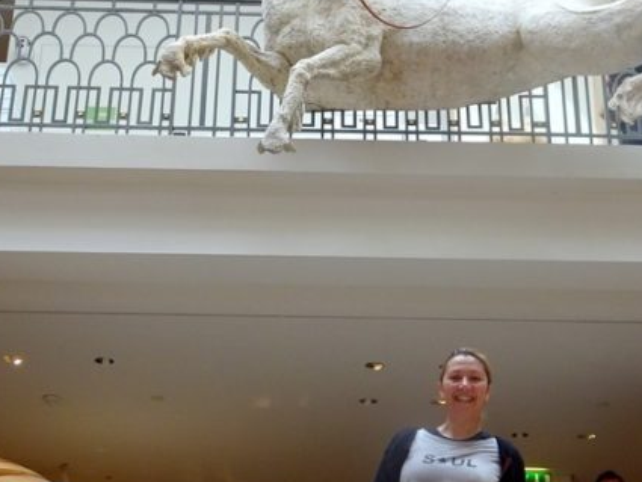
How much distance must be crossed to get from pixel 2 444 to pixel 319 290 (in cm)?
544

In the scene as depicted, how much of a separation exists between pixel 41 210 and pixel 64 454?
543cm

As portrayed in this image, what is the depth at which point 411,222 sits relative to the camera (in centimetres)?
793

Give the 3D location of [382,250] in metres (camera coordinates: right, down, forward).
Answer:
(0.42, 0.06, 7.84)

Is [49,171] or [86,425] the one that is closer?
[49,171]

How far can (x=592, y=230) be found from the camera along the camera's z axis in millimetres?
7910

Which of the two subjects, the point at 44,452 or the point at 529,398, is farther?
the point at 44,452

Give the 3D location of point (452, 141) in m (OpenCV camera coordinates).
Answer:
(0.97, -0.73, 8.59)

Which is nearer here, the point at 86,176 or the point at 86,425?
the point at 86,176

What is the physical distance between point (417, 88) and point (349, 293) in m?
1.72

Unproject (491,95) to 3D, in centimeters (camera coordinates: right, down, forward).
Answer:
(116, -98, 786)

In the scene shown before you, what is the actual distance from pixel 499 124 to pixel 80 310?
3.47 metres

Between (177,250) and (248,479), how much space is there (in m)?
6.29

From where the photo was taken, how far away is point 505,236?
7896mm

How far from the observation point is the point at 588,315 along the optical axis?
8.72m

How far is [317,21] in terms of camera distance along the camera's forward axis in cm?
753

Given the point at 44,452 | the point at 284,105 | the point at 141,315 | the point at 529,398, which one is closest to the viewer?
the point at 284,105

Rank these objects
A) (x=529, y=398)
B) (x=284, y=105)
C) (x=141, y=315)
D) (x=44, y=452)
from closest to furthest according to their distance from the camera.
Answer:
(x=284, y=105) → (x=141, y=315) → (x=529, y=398) → (x=44, y=452)

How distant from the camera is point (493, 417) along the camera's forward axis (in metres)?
11.4

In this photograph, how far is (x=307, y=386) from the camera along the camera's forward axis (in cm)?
1058

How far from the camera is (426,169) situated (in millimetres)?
7770

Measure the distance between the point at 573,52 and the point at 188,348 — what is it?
4113 millimetres

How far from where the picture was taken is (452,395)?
12.6 feet
